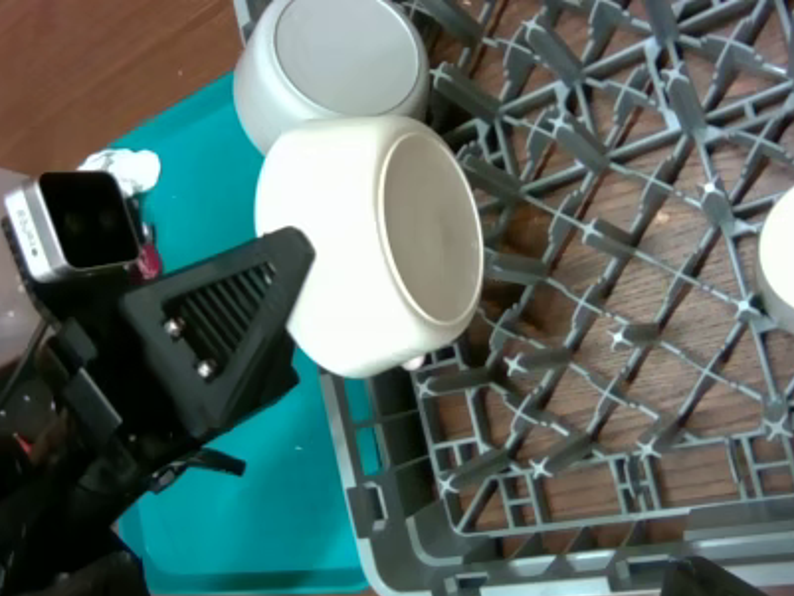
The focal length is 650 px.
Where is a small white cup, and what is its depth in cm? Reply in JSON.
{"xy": [361, 179], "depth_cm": 23.8}
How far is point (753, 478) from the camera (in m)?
0.34
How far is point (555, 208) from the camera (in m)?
0.38
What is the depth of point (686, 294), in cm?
35.7
